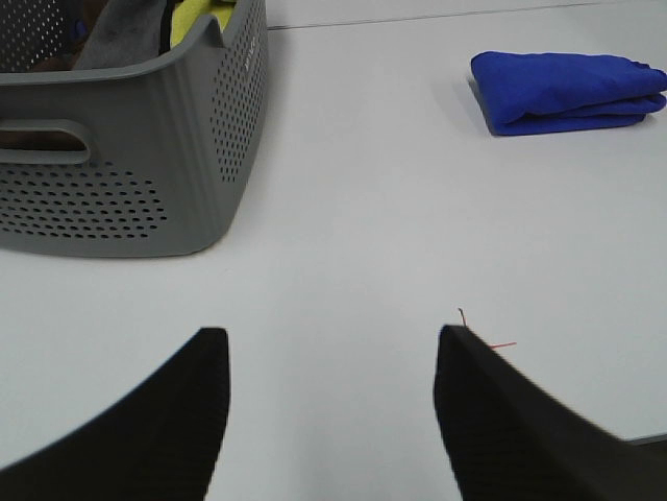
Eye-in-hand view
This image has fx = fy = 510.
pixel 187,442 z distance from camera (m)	0.090
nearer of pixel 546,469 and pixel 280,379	pixel 546,469
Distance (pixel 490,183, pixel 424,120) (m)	0.112
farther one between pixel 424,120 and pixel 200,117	pixel 424,120
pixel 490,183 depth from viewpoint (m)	0.508
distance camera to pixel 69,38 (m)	0.606
